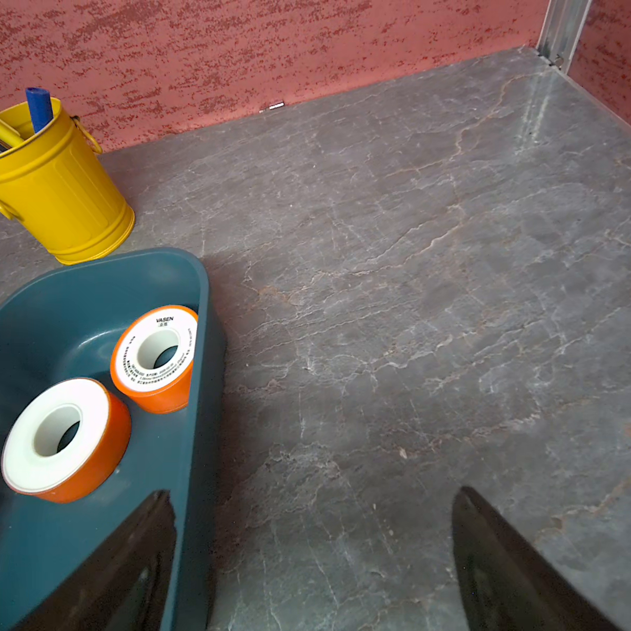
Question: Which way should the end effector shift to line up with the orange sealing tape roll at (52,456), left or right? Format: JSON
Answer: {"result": "left"}

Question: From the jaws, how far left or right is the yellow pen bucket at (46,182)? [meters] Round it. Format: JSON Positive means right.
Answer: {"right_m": -0.23}

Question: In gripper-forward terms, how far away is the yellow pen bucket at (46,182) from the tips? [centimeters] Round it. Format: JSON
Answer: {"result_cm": 25}

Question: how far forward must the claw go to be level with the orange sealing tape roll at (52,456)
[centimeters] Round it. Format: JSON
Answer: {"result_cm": 9}

